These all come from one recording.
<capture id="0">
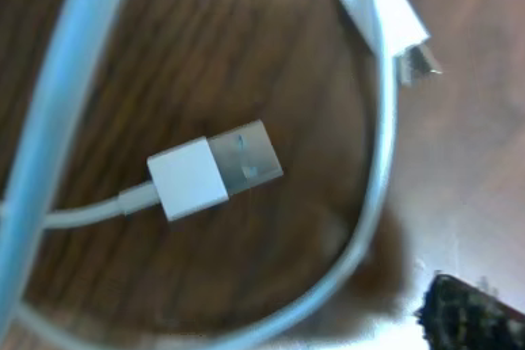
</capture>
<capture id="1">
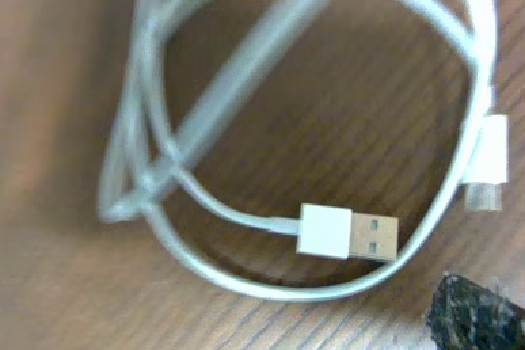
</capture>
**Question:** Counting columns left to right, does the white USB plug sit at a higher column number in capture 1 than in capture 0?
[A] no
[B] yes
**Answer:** B

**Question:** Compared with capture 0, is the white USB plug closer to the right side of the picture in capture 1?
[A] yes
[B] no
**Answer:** A

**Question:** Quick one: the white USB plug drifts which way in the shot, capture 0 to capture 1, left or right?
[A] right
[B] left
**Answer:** A

